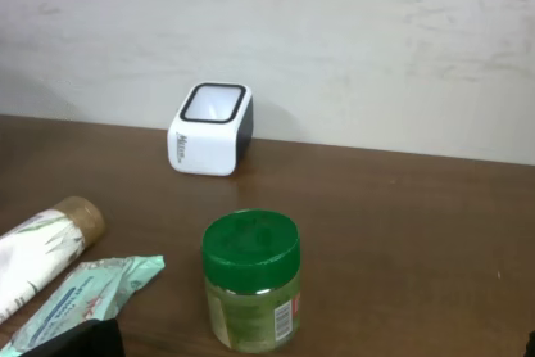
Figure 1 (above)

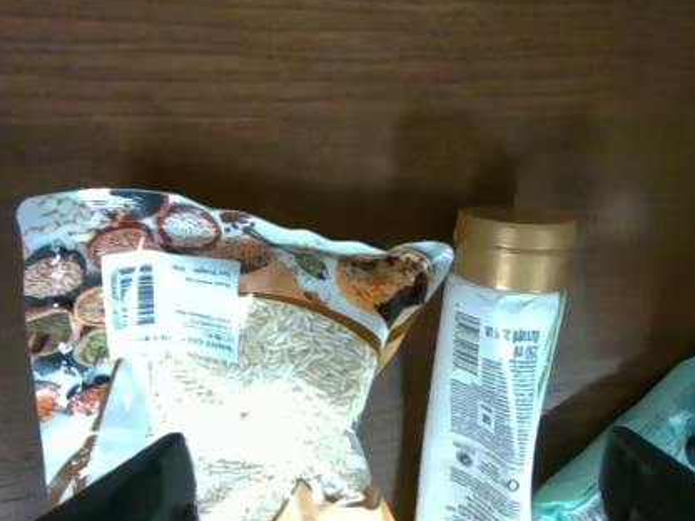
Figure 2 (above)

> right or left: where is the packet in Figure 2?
Left
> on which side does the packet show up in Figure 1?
Left
